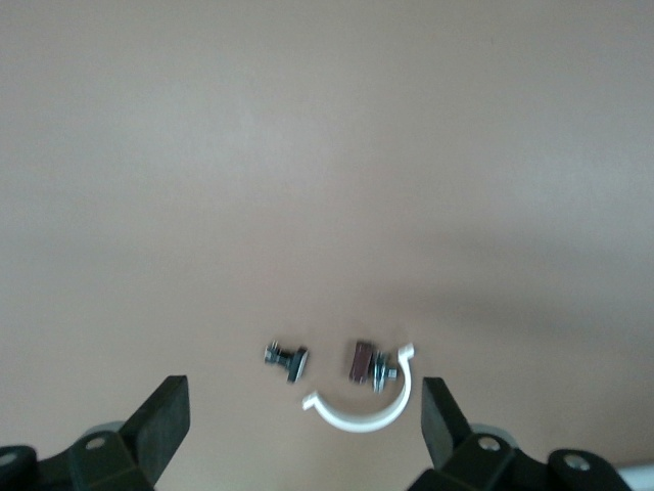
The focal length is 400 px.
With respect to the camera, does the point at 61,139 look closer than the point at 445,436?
No

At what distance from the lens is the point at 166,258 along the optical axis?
0.63m

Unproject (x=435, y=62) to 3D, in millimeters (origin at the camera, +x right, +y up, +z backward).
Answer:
(149, 264, -557)

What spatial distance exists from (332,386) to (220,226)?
31.3 cm

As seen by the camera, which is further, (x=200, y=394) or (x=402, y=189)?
(x=200, y=394)

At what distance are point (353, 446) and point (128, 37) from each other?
73.0 centimetres

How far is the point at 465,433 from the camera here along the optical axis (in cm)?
11.4

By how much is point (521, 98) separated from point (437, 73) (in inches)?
4.87

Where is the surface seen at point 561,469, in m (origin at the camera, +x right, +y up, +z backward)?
(0.056, -0.053, -0.096)

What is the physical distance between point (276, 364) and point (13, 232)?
0.48 m

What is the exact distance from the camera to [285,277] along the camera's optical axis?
62.2cm

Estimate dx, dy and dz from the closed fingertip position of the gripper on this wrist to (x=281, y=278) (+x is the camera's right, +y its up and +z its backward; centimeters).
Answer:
(-6.6, 1.7, -45.8)

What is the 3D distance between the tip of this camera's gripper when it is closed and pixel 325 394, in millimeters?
514

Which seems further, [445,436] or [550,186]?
[550,186]

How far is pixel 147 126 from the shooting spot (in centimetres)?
59.9

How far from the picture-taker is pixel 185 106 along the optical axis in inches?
23.27

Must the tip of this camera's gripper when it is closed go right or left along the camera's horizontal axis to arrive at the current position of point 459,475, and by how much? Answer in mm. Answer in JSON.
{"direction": "right", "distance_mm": 42}

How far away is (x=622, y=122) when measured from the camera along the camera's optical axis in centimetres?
55.2

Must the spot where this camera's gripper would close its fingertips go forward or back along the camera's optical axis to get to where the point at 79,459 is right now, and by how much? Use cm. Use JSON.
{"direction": "back", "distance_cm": 5.8}

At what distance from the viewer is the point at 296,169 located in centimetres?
59.4

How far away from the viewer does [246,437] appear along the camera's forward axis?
67.0cm

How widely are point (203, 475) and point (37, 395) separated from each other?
0.32 m

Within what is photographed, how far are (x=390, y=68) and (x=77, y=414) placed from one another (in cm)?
77.1

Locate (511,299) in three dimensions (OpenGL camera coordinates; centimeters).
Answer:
(27.6, -7.5, -60.2)

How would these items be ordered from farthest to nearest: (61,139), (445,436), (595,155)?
(61,139), (595,155), (445,436)

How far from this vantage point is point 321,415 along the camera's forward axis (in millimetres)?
653

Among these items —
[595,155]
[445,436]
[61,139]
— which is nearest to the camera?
[445,436]
